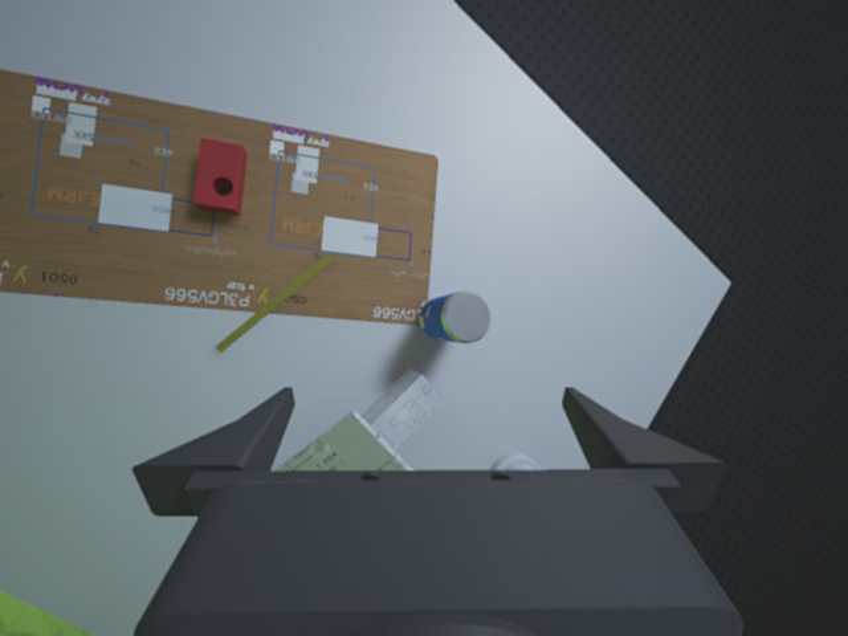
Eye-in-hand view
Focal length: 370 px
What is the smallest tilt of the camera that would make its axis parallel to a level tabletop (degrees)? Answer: 76
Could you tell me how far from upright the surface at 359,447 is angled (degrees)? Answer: 60
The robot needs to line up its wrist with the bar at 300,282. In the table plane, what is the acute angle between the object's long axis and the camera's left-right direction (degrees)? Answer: 42
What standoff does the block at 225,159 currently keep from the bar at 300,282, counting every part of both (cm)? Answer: 11.2
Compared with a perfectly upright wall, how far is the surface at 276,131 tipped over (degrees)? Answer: 90
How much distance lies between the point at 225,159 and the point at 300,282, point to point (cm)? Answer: 17.9
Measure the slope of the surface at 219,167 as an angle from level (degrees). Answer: 0
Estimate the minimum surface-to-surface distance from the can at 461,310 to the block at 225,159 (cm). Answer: 28.2
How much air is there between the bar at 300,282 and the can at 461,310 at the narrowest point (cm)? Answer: 14.7
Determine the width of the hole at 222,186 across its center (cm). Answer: 2.5
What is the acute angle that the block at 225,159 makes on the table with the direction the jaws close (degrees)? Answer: 85
